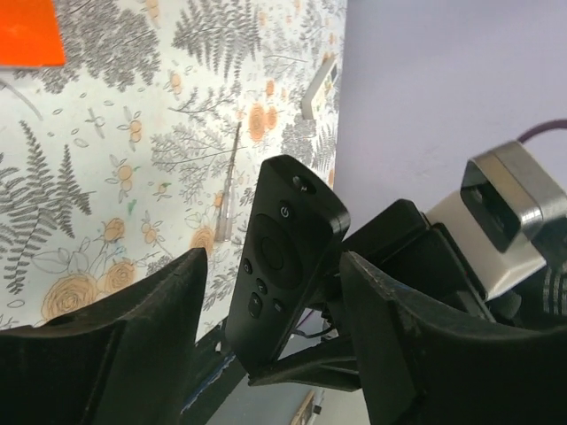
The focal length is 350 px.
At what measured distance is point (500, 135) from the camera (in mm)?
680

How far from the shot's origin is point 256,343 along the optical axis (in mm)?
184

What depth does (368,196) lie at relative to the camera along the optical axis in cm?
82.4

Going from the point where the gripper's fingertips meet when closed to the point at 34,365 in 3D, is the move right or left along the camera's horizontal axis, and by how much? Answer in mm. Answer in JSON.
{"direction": "left", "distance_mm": 32}

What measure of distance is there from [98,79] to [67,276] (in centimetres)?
13.4

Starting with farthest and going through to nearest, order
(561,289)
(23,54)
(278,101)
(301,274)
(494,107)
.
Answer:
(494,107) > (278,101) > (561,289) > (23,54) > (301,274)

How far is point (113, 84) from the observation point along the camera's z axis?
24.1 centimetres

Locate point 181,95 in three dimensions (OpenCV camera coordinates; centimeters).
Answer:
(-8.4, -10.6, 30.4)

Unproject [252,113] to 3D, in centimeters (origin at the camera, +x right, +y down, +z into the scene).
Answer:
(-3.0, -12.3, 42.0)

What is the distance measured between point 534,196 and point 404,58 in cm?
67.8

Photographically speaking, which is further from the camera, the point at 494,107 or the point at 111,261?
the point at 494,107

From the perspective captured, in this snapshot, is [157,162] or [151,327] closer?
[151,327]

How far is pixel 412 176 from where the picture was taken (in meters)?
0.771

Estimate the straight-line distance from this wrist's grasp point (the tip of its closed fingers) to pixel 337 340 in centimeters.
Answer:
6.5

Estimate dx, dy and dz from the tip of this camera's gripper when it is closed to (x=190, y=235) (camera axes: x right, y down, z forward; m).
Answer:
(-0.084, 0.002, 0.195)

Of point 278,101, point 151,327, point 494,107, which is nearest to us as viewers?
point 151,327

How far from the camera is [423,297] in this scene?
0.094 m

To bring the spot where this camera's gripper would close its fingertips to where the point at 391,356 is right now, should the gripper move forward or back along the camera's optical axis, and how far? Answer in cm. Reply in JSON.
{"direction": "back", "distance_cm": 6.7}

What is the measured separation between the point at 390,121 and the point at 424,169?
129 millimetres

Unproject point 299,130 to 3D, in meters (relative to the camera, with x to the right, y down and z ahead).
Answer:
(0.038, -0.139, 0.567)

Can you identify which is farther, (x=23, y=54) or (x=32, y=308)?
(x=32, y=308)

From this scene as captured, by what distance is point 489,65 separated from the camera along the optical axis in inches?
26.03

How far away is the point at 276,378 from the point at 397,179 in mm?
680

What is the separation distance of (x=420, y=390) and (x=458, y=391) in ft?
0.034

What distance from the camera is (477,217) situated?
191mm

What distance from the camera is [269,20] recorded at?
1.398 feet

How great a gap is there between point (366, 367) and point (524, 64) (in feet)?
2.499
